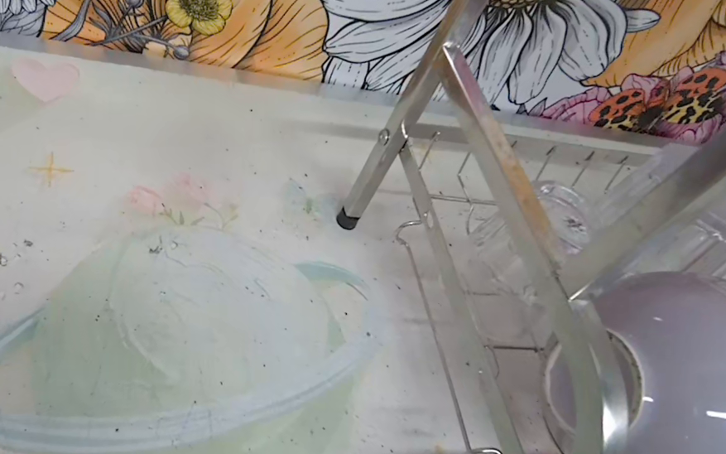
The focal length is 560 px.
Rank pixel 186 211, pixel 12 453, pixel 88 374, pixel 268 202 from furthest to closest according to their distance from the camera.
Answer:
pixel 268 202 → pixel 186 211 → pixel 88 374 → pixel 12 453

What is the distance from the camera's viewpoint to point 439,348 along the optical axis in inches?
16.10

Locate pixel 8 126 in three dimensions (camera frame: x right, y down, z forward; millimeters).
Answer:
(-256, -70, 360)

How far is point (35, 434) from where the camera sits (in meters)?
0.254

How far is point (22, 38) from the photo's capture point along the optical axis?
17.45 inches

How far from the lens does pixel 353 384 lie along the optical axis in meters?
0.359

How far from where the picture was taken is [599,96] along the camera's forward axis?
0.698m

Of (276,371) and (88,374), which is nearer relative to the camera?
(88,374)

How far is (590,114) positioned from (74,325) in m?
0.610

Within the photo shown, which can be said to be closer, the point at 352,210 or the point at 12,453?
the point at 12,453

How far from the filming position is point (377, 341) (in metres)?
0.388

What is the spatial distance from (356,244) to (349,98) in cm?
18.8

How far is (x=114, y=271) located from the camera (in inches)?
12.99

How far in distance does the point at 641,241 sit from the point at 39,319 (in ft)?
0.952

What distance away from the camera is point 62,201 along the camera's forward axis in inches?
13.49

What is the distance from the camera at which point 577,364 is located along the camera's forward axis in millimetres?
238

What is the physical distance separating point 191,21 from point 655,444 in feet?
1.430

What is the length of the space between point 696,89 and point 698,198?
59.5cm

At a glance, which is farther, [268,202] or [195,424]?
[268,202]

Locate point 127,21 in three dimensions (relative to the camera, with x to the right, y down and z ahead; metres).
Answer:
(-0.210, -0.172, 0.470)

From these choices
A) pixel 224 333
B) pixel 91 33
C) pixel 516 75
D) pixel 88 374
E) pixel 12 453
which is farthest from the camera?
pixel 516 75

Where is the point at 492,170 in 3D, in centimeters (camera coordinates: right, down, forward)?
(5.7, -2.5, 29.2)

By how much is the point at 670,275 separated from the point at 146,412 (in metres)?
0.273
